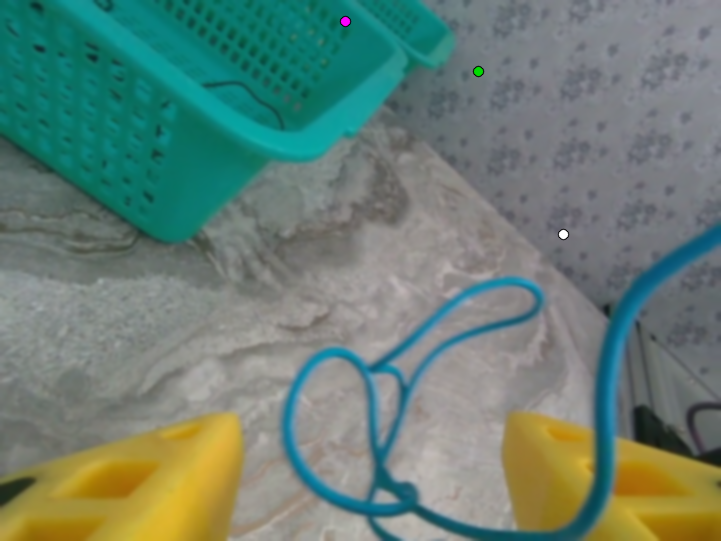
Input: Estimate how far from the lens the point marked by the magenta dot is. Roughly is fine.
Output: 13 in
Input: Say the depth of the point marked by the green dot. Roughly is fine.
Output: 23 in
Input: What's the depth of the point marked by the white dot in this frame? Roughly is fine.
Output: 24 in
